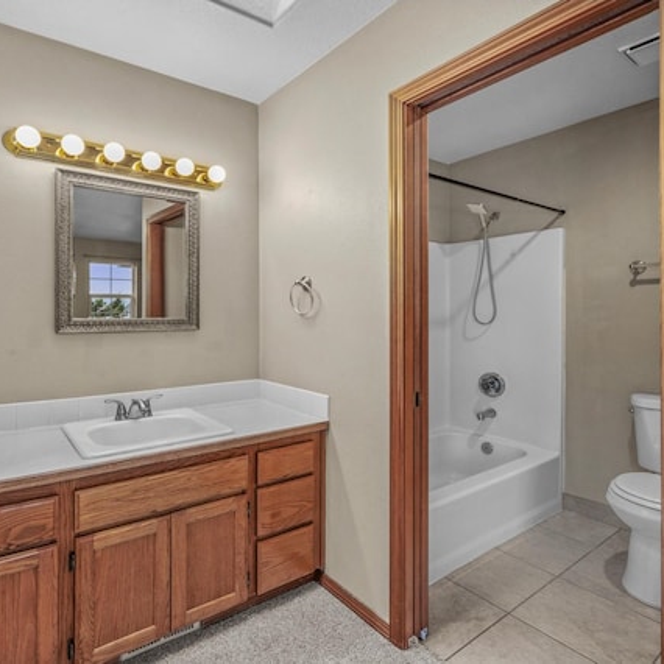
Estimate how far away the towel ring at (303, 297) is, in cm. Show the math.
Edges: (303, 275), (303, 318)
True size ≈ 21.1 cm
Apparent size = 318 − 275 = 43 px
Focal length ≈ 450 px
Depth = focal length × true size ÷ apparent size = 450 × 21.1 ÷ 43 = 220.8 cm
